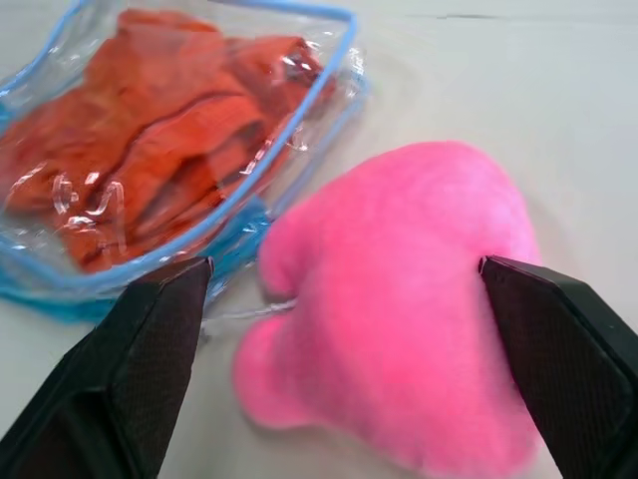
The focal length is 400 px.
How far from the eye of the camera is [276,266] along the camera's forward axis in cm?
12.4

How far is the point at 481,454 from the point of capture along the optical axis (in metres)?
0.078

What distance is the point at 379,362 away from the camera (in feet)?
0.266

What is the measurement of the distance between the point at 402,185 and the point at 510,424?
0.062m

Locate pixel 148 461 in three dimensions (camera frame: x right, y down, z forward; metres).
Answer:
(-0.027, 0.036, 0.064)

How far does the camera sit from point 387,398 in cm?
8.0

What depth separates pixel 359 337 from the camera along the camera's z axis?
83mm

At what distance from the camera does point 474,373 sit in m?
0.083

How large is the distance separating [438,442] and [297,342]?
0.038 m

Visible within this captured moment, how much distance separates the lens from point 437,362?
0.271ft

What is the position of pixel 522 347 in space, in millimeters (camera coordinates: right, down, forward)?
(42, 22, 79)

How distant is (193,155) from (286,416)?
0.105 metres

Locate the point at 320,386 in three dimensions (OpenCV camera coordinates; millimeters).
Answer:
(2, 35, 94)

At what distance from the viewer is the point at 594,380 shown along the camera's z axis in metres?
0.062

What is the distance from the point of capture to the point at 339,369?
8.4cm

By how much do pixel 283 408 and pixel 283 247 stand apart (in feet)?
0.148

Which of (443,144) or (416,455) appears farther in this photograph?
(443,144)

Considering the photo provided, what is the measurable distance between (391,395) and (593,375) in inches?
1.39

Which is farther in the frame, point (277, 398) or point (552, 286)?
point (277, 398)

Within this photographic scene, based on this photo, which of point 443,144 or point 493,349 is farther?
point 443,144

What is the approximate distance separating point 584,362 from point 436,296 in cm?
3.2
